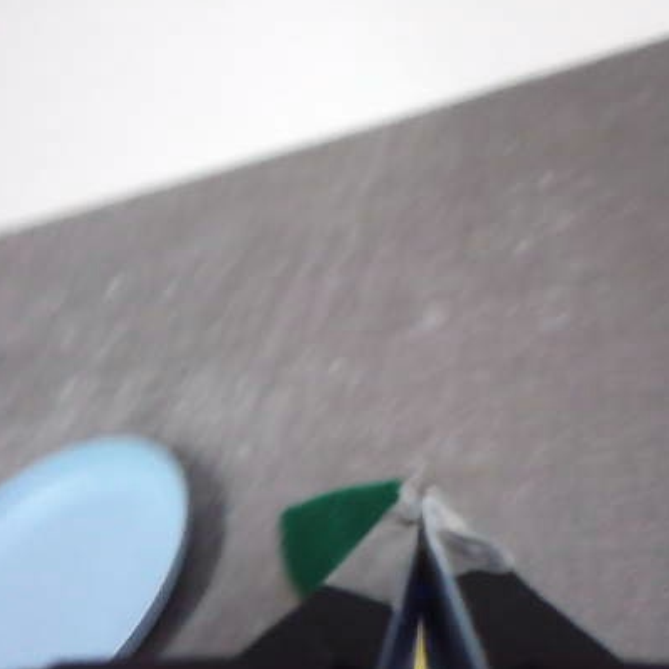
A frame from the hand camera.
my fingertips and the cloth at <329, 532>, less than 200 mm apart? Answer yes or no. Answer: no
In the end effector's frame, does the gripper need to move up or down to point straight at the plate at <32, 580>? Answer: down
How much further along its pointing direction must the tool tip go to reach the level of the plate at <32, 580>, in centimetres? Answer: 27.5 cm
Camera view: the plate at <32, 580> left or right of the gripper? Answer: left
